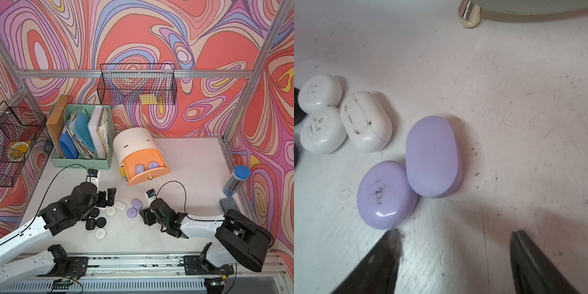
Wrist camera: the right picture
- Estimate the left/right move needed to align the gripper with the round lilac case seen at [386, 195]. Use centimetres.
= left by 5.5
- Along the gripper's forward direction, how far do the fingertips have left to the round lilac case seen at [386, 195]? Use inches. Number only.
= 1.4
